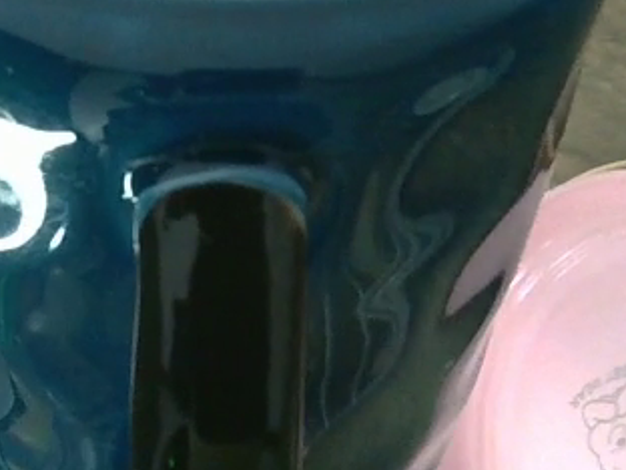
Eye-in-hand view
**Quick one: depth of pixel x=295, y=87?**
81 millimetres.

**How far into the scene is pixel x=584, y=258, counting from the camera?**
363 millimetres.

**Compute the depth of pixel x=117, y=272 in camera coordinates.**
83 millimetres.

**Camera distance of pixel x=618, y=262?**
349 millimetres.

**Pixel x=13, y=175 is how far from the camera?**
80 millimetres.

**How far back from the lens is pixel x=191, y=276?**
67 millimetres.

